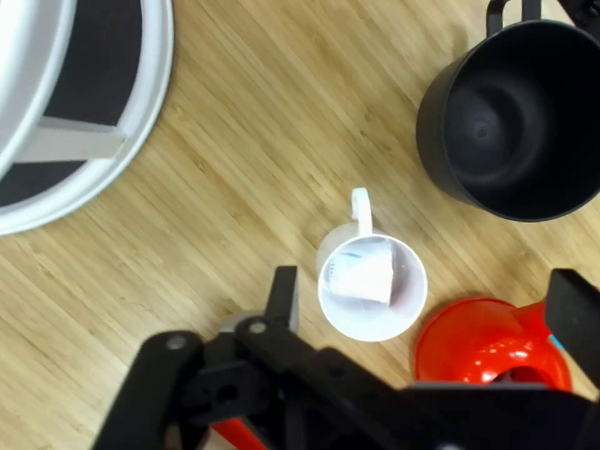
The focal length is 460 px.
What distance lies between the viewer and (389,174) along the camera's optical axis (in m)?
0.373

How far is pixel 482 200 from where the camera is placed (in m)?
0.359

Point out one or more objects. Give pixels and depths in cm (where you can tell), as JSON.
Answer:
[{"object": "black bowl", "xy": [534, 132], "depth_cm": 36.2}, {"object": "small white cup", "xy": [362, 275], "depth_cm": 33.0}, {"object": "white mug", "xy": [324, 247]}]

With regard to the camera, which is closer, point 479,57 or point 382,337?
point 382,337

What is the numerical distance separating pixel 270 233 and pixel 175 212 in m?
0.076

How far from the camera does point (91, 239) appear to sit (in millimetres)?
375

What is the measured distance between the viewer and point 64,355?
0.389 meters

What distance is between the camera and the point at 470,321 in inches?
13.68

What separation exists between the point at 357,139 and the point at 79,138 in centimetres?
20.0

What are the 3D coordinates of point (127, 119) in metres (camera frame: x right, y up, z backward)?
(-0.120, 0.074, -0.332)

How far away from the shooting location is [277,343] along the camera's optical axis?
10.9 cm

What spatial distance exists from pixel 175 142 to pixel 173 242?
78 millimetres

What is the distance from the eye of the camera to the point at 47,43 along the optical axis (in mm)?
185

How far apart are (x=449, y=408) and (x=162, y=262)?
1.062ft

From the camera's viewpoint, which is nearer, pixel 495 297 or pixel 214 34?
pixel 214 34

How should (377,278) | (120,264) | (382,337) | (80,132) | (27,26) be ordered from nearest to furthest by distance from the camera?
(27,26), (80,132), (382,337), (377,278), (120,264)

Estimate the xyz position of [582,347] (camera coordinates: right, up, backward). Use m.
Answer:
(0.085, -0.037, -0.131)

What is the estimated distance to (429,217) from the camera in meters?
0.378
